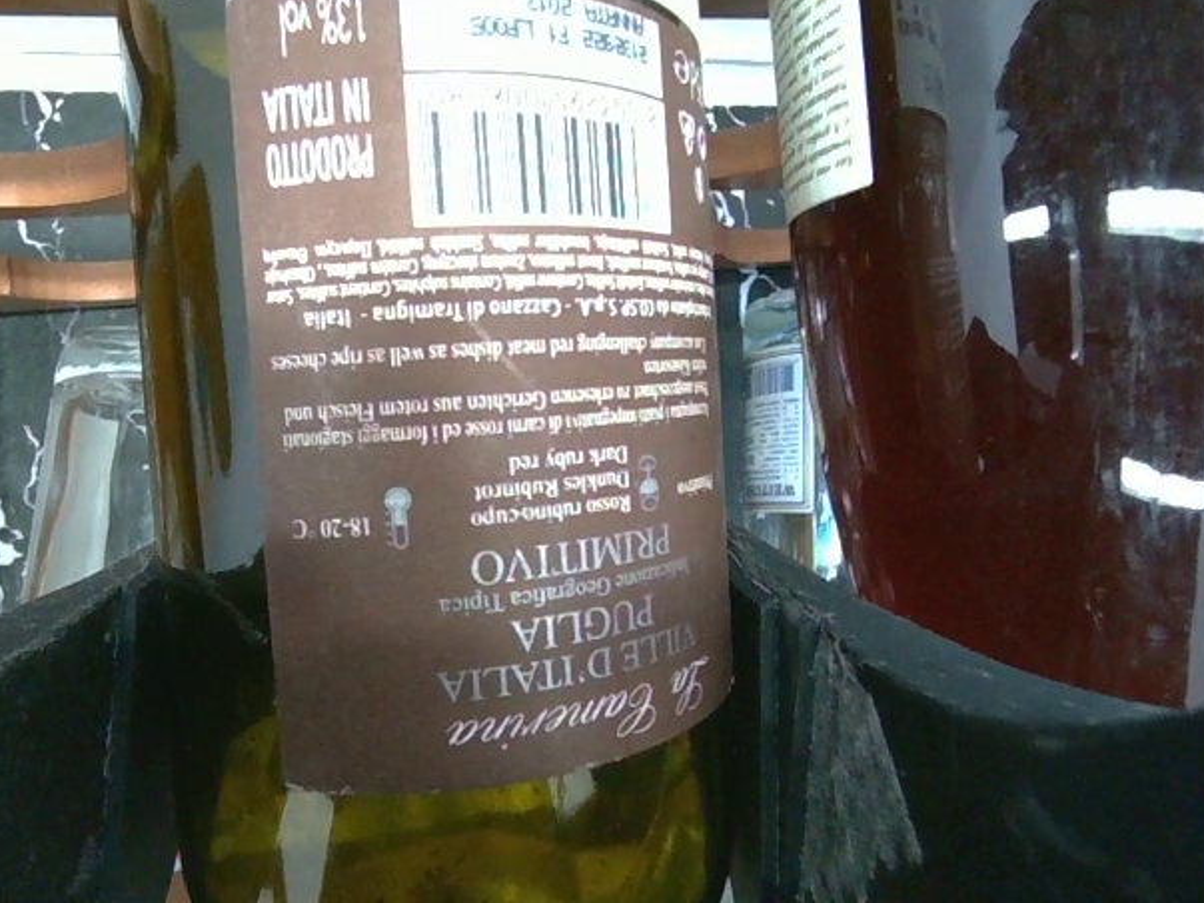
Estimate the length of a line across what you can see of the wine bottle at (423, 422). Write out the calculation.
True span ≈ 6.7 cm
Opposite edges: (151, 434), (718, 410)
Span in the image = √((718 − 151)² + (434 − 410)²) = 568 px
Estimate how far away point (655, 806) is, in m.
0.097
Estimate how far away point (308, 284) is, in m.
0.086
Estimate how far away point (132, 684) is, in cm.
10.5
